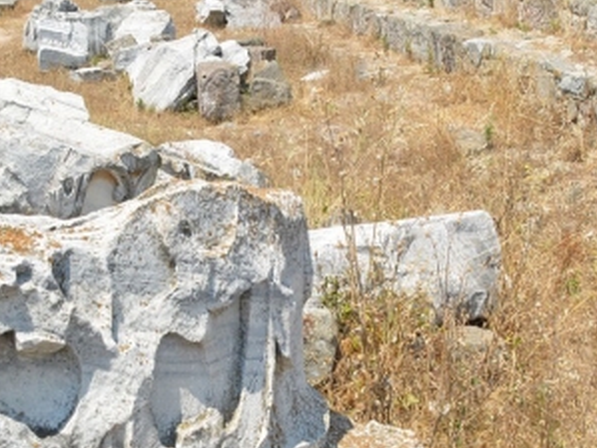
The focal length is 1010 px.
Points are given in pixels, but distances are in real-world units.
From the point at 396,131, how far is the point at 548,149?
104 centimetres

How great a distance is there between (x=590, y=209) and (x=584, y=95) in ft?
5.29

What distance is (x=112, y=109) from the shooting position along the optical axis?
8913 millimetres

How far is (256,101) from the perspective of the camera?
29.0 feet

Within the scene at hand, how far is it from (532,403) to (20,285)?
2.08 m

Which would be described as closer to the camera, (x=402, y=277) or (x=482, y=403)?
(x=482, y=403)

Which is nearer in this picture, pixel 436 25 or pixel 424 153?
pixel 424 153

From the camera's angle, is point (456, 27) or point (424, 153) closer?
point (424, 153)

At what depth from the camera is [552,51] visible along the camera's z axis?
816cm

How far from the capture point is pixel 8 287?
1.77 m

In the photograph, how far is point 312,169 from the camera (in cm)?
592

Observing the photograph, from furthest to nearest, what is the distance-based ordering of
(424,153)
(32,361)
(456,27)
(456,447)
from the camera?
(456,27) > (424,153) > (456,447) > (32,361)

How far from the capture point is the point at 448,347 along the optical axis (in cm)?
346

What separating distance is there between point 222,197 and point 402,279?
2.11 m

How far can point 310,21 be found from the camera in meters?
14.2

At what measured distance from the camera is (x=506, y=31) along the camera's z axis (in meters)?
9.43

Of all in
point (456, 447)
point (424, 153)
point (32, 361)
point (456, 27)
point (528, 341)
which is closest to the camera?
point (32, 361)

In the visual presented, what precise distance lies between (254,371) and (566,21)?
7.41 metres

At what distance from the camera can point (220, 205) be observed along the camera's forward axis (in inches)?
79.1

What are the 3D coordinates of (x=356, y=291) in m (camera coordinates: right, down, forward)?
(0.21, 0.24, 3.60)

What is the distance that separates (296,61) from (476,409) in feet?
25.3

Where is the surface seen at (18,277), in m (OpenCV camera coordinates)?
(-0.49, 0.09, 1.79)

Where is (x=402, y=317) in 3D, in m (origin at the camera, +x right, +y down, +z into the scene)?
(0.38, 0.34, 3.69)
